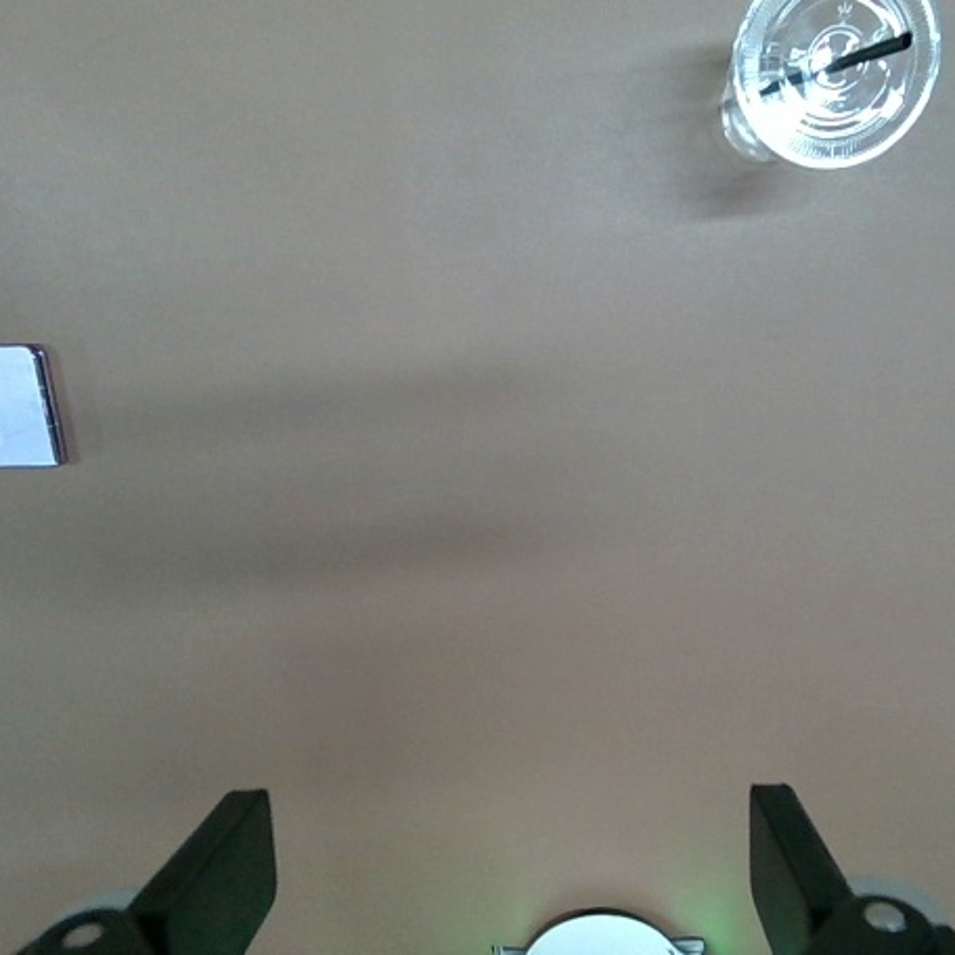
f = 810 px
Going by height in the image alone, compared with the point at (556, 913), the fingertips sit higher.
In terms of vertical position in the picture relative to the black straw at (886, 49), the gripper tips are further down.
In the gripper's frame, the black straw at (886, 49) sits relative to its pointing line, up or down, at 24.0 centimetres up.
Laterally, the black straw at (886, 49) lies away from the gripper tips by 15.7 centimetres to the right.
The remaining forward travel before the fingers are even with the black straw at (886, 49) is 22.5 centimetres.
